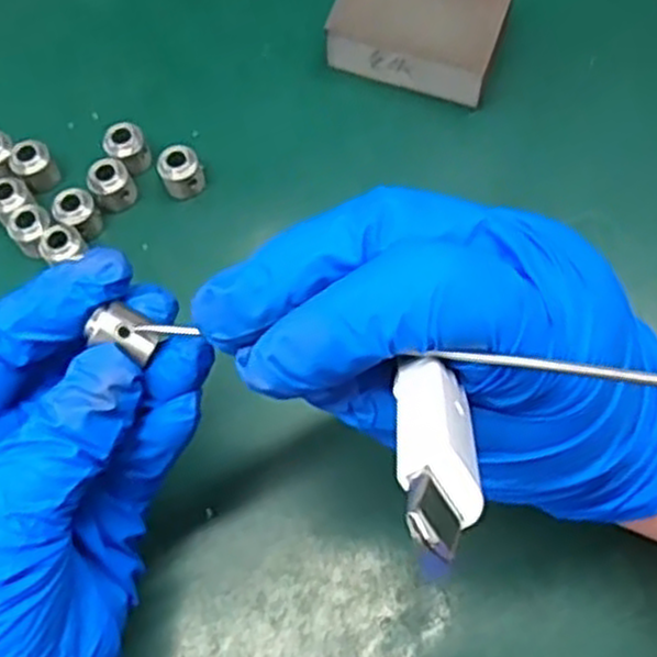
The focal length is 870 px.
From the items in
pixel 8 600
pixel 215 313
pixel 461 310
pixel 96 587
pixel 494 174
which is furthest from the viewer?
pixel 494 174

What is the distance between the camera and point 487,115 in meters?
0.370

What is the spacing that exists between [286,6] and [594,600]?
28.3 centimetres

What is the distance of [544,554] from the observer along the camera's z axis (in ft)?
0.977

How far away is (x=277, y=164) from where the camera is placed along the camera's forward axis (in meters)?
0.364

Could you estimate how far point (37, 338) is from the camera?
238 mm

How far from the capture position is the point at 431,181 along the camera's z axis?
359 millimetres

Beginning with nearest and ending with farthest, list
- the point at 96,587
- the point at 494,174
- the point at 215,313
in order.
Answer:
the point at 215,313
the point at 96,587
the point at 494,174

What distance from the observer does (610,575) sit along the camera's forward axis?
0.296 m

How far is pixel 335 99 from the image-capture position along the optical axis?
0.372 metres

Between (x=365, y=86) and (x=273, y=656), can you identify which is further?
(x=365, y=86)

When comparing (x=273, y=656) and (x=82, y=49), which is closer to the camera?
(x=273, y=656)

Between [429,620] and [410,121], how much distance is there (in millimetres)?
201

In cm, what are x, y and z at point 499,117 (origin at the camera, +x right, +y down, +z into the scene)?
(7.3, -9.0, 37.0)

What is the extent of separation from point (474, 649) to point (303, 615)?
0.190ft

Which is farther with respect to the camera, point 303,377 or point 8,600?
point 8,600

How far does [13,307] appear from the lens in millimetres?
237

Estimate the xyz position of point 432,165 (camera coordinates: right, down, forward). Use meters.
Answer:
(0.043, -0.068, 0.361)

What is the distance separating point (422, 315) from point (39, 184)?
242 mm

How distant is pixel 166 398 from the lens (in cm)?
23.2

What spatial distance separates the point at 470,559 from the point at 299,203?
0.156 m

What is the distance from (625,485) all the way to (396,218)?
0.103 m

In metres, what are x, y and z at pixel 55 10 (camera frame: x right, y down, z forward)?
(-0.126, -0.147, 0.405)
